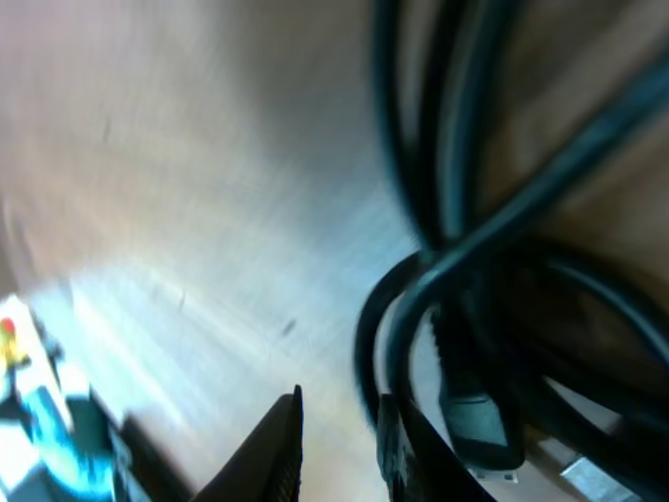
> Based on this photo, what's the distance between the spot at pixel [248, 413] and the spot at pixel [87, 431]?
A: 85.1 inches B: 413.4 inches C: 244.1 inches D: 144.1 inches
A: 85.1 inches
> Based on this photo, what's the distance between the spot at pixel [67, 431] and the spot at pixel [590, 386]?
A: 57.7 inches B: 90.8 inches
B: 90.8 inches
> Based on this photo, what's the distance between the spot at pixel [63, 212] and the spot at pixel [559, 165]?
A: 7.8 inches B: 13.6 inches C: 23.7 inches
B: 13.6 inches
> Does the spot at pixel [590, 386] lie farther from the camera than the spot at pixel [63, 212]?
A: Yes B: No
B: No
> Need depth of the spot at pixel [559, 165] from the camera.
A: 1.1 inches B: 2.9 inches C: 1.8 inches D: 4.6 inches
B: 2.9 inches
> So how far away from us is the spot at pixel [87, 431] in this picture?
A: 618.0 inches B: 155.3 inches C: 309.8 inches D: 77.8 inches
D: 77.8 inches
